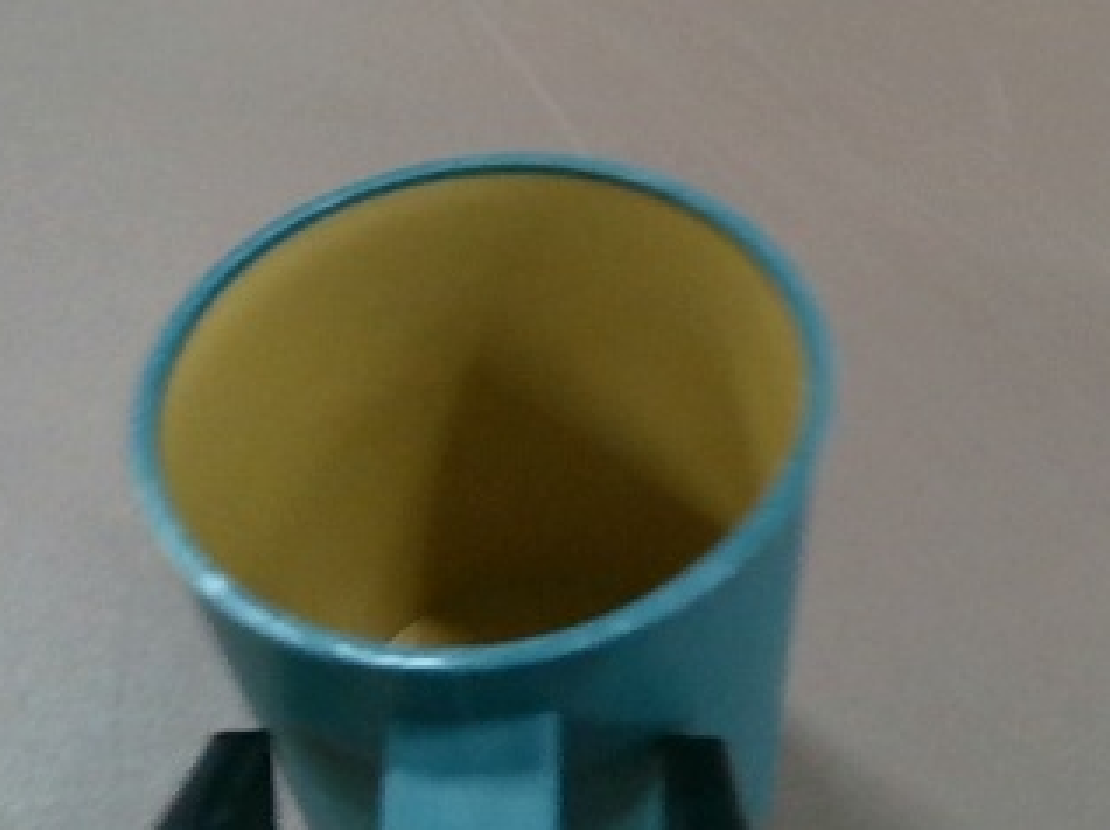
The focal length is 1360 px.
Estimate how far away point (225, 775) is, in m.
0.148
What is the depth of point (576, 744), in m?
0.139
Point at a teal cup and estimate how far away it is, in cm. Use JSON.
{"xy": [477, 432], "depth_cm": 21.9}
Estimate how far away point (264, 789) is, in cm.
16.0
